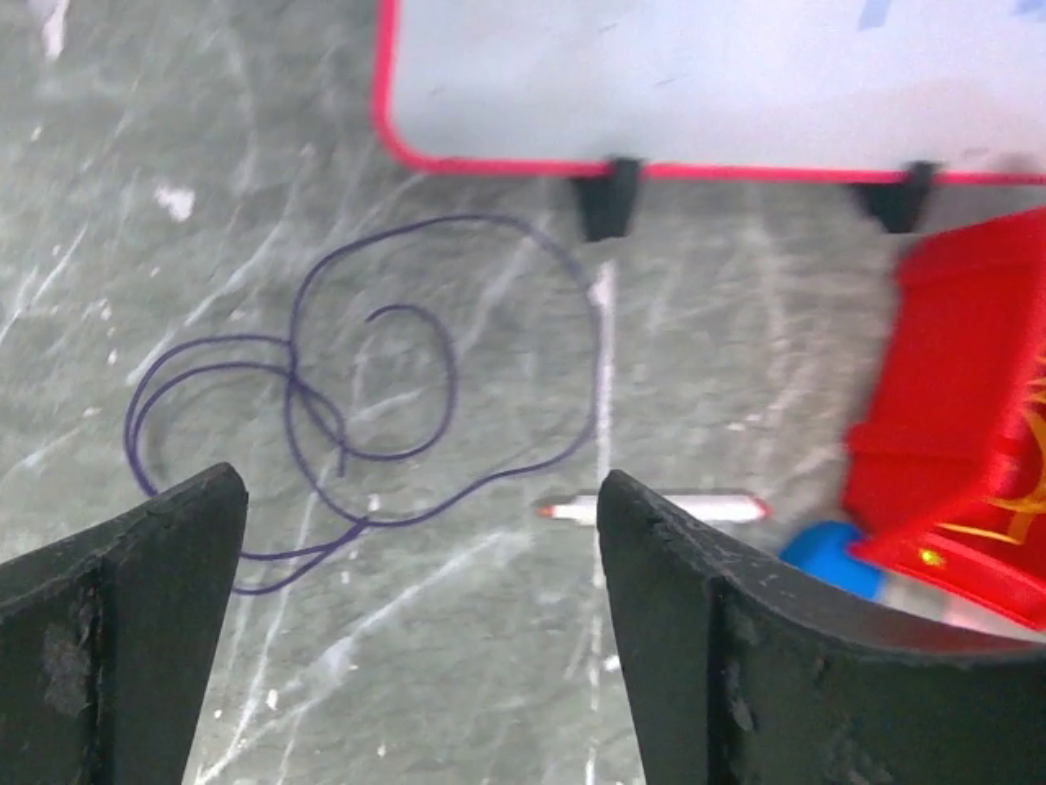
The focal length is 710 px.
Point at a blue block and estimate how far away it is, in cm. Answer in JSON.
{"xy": [818, 548], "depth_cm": 32.0}
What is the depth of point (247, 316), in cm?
26.8
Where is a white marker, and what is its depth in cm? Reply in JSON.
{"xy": [572, 511], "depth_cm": 29.7}
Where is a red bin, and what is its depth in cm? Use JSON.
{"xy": [1001, 424], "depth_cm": 27.4}
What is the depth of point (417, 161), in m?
0.26
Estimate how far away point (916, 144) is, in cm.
30.5
